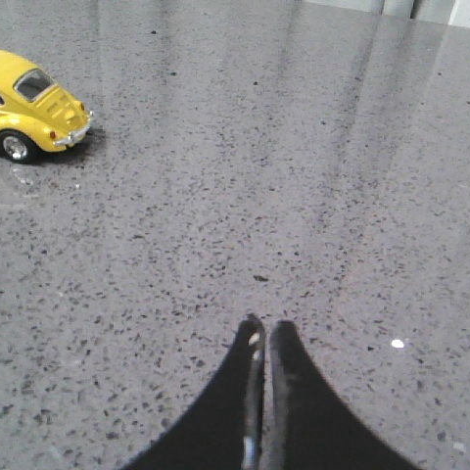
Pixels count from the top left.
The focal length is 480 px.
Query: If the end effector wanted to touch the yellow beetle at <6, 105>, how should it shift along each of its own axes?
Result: left: 5.0 in, up: 1.7 in, forward: 5.9 in
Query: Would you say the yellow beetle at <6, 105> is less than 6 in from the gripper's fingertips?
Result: no
